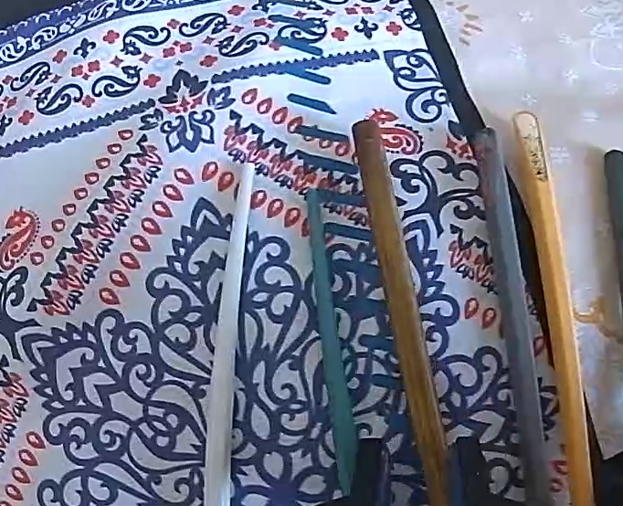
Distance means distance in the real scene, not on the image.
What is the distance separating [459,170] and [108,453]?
11.7cm

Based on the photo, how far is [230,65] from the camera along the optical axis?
0.511ft

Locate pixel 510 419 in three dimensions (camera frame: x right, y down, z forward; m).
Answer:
(0.048, 0.041, 0.126)

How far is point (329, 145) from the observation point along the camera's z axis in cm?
15.1

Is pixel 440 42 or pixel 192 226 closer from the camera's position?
pixel 192 226

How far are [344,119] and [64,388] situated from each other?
103 millimetres

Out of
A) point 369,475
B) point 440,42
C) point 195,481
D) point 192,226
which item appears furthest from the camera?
point 440,42

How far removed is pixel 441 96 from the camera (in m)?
0.158

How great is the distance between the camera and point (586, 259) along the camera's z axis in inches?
5.55

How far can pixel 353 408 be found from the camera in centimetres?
12.9

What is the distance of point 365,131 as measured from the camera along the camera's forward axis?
151mm

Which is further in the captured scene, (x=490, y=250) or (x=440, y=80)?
(x=440, y=80)

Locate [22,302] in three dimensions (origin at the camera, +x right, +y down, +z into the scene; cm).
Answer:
(-7.6, 1.1, 13.2)

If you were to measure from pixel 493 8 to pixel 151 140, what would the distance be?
0.117 meters

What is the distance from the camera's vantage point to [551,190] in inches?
5.77

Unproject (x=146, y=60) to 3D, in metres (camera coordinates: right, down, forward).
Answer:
(-0.051, -0.058, 0.158)

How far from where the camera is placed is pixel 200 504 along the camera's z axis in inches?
4.74

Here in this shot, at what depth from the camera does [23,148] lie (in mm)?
147

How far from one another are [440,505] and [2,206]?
14.0 centimetres

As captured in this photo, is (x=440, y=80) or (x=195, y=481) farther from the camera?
(x=440, y=80)

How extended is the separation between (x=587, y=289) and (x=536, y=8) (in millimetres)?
103

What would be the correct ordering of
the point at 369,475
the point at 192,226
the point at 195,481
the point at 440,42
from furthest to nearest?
the point at 440,42
the point at 192,226
the point at 195,481
the point at 369,475

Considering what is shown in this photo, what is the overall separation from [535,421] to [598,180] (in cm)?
7.5
